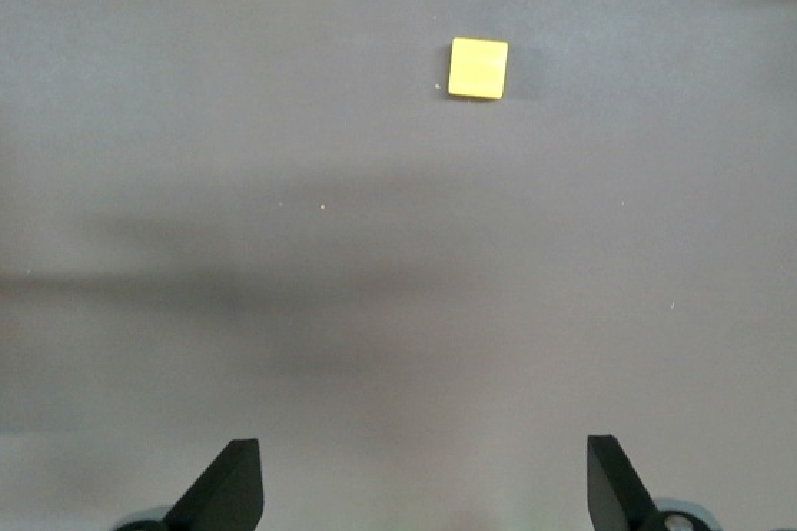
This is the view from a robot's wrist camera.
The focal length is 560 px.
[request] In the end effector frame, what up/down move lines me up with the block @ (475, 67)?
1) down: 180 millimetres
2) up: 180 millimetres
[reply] 2
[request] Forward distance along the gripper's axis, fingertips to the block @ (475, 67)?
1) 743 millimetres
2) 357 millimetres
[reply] 2
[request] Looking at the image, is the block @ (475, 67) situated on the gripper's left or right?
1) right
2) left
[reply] 1
